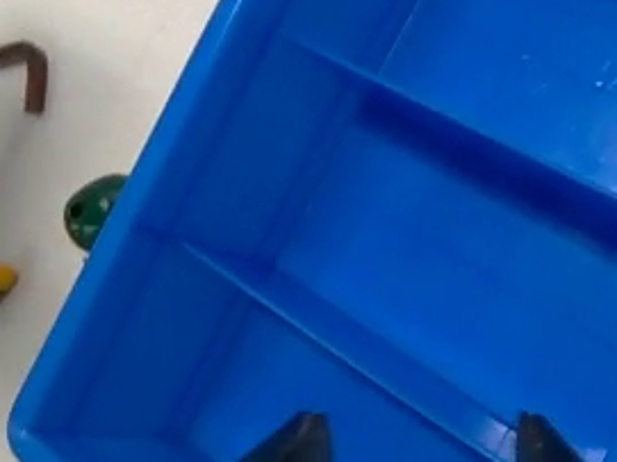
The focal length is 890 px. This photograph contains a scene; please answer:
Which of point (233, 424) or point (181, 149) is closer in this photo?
point (181, 149)

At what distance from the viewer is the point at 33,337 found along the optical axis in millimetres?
457

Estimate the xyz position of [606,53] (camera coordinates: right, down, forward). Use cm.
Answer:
(10.7, -6.4, 31.6)

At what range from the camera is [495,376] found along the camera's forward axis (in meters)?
0.310

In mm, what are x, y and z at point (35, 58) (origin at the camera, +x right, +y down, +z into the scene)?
(-137, -87, 498)

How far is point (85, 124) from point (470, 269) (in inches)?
9.08

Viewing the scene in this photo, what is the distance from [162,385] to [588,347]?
0.166 meters

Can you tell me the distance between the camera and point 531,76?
0.330 metres

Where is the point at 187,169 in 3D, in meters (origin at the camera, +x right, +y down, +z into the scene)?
(-0.040, -0.020, 0.321)

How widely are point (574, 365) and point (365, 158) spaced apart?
4.77 inches

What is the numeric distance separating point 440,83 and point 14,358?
254 millimetres

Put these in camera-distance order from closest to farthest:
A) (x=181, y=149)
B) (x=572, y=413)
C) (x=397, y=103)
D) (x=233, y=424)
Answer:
(x=572, y=413) < (x=181, y=149) < (x=397, y=103) < (x=233, y=424)

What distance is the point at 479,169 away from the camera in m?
0.333

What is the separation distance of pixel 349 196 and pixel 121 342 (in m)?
0.103

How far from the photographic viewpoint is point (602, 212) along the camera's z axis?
0.288 meters

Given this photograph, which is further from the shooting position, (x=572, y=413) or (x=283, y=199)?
(x=283, y=199)

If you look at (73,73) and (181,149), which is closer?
(181,149)

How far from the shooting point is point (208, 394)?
37.6cm

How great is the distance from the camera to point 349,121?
36.6 centimetres

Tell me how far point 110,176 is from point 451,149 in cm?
16.3

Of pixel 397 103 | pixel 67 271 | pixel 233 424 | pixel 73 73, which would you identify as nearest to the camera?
pixel 397 103

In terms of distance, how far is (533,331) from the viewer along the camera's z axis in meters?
0.306

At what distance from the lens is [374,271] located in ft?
1.144
